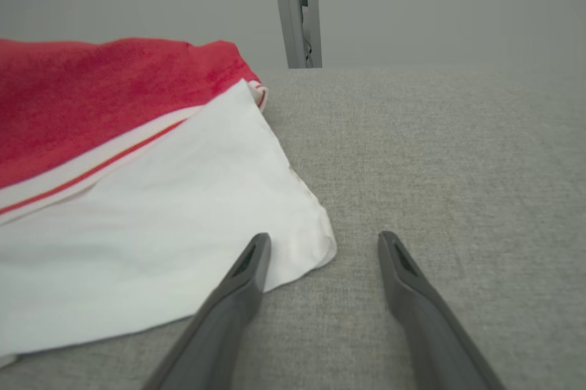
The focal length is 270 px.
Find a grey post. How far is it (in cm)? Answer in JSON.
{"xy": [300, 32], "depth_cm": 45.4}
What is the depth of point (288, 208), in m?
0.109
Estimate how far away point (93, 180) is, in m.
0.115
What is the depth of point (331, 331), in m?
0.084
